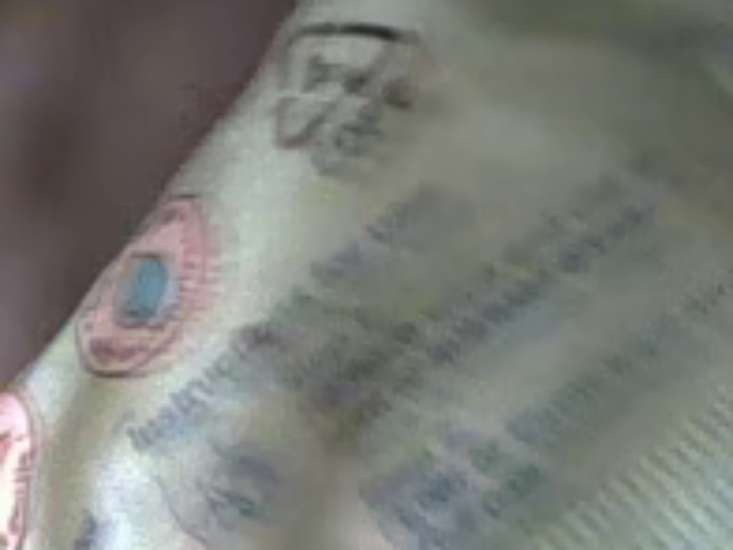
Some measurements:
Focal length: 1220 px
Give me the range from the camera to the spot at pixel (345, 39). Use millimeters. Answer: About 86 millimeters.
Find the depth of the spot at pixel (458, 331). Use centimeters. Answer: About 7.7 centimeters.
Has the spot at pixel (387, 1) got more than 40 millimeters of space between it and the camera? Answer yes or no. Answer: Yes.
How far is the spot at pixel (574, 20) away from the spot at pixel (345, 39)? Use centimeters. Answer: About 1.5 centimeters.
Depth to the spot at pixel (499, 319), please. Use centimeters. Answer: About 7.7 centimeters.
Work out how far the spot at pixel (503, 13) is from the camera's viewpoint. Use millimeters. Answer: About 85 millimeters.
